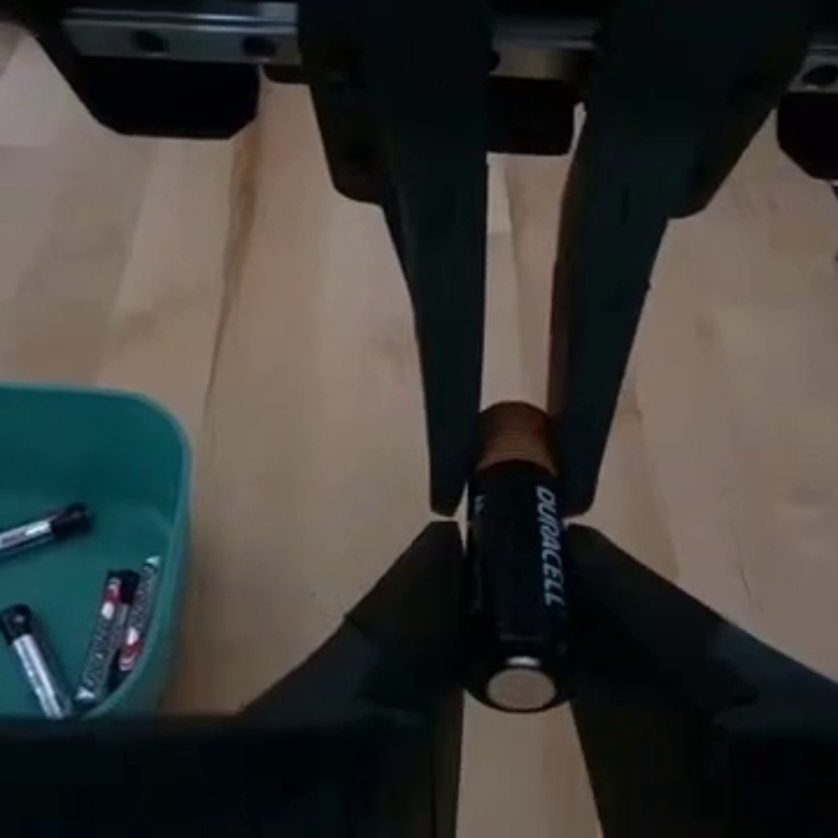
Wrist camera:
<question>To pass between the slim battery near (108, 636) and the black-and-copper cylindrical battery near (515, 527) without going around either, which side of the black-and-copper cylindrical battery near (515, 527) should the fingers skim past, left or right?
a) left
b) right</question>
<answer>a</answer>
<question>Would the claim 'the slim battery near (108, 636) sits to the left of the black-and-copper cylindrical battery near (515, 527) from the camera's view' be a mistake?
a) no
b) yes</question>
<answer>a</answer>
